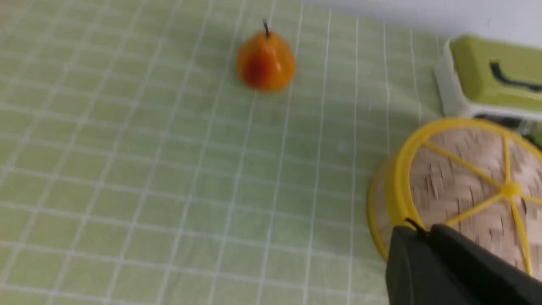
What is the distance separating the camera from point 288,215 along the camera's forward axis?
0.45 metres

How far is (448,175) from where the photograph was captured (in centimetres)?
38.1

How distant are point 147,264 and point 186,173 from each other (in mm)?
112

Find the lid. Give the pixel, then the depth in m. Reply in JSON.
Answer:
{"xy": [461, 178], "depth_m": 0.379}

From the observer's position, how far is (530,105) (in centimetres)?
49.1

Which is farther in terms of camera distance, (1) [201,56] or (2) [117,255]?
(1) [201,56]

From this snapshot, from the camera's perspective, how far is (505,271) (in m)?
0.09

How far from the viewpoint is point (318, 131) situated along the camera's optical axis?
52.0 cm

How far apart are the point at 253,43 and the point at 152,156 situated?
188mm

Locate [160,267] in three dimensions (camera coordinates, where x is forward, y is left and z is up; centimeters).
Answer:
(38.9, 11.4, -11.1)

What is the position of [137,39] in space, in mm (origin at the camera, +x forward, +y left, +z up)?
(529, 186, 162)

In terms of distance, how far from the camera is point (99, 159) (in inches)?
17.11

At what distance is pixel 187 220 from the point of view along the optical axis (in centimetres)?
41.9

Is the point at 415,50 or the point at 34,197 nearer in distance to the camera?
the point at 34,197

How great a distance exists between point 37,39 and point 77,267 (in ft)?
1.00

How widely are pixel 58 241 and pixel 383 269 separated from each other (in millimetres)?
347

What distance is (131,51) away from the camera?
51.9cm

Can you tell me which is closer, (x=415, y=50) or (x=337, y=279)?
(x=337, y=279)
